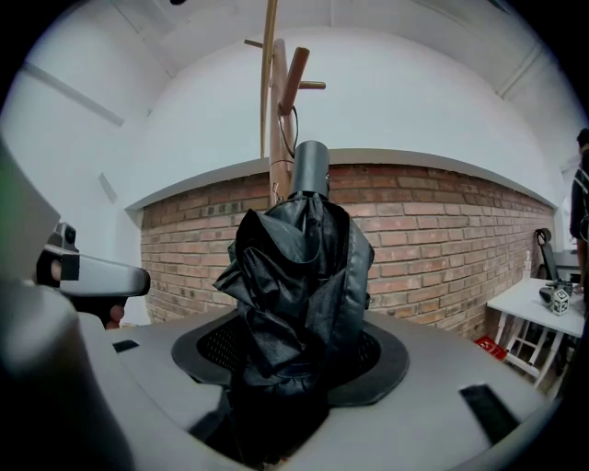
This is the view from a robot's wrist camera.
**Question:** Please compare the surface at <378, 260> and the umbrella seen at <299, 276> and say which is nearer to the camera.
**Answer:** umbrella seen at <299, 276>

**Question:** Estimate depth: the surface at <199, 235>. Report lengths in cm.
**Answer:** 60.0

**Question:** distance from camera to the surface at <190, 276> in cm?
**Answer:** 59.0

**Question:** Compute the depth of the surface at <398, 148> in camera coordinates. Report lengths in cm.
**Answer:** 35.7

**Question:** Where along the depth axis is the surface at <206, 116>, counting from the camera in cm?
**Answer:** 49.5

